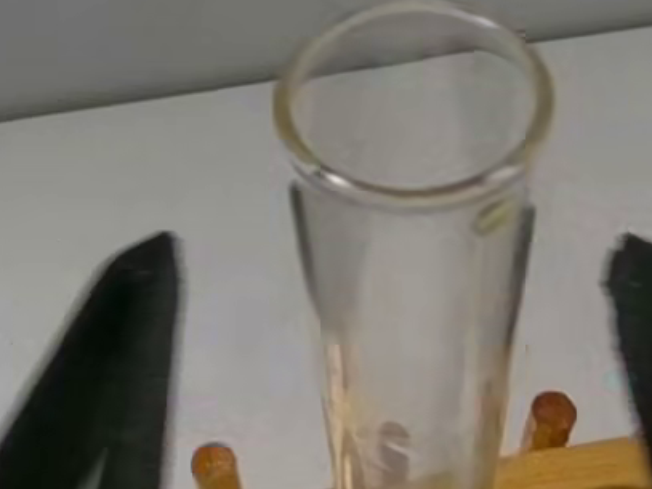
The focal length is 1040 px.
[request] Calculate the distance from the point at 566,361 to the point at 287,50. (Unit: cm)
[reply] 13.7
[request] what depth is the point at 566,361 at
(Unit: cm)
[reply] 27.5
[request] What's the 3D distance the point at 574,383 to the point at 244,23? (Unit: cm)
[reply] 15.0
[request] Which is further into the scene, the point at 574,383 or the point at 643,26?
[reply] point at 643,26
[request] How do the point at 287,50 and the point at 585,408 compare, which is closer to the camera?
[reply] point at 585,408
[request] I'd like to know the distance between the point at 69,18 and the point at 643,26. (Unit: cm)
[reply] 19.0
